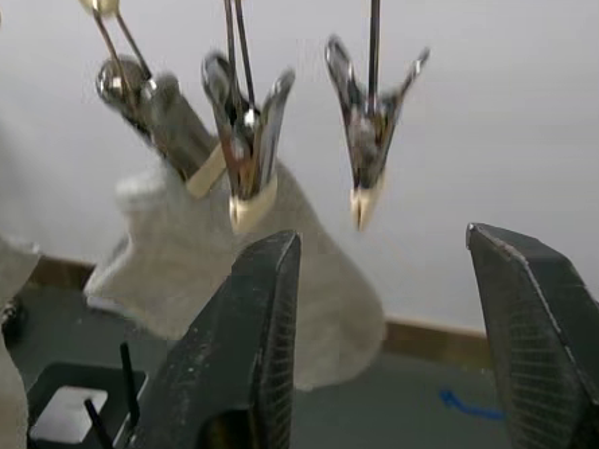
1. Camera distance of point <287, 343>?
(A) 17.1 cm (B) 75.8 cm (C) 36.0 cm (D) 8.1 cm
D
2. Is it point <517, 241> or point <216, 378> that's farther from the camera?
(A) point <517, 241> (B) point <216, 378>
A
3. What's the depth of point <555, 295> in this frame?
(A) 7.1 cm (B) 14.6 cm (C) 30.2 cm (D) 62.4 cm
A
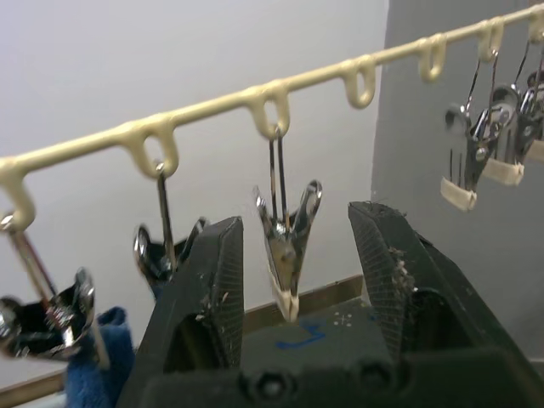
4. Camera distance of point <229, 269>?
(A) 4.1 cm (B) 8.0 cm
B
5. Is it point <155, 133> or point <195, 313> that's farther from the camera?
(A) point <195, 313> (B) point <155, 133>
B
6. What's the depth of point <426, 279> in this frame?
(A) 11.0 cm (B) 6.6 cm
B
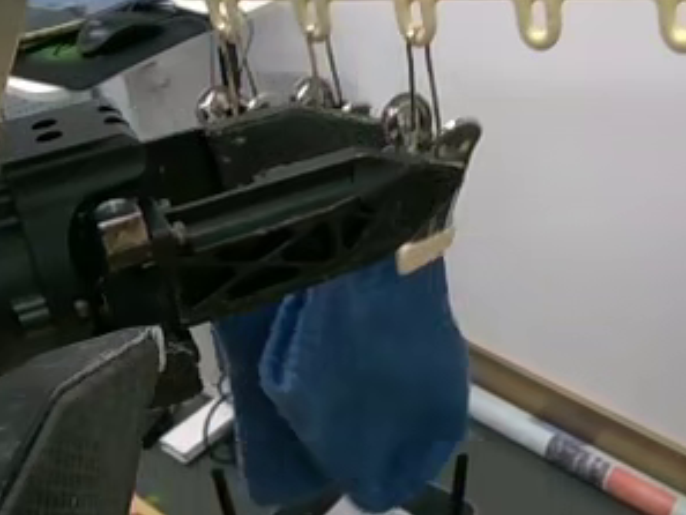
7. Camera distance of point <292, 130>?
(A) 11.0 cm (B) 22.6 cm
B
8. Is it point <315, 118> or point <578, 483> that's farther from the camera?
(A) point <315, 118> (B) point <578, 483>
B
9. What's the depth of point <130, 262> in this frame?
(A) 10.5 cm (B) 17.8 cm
B
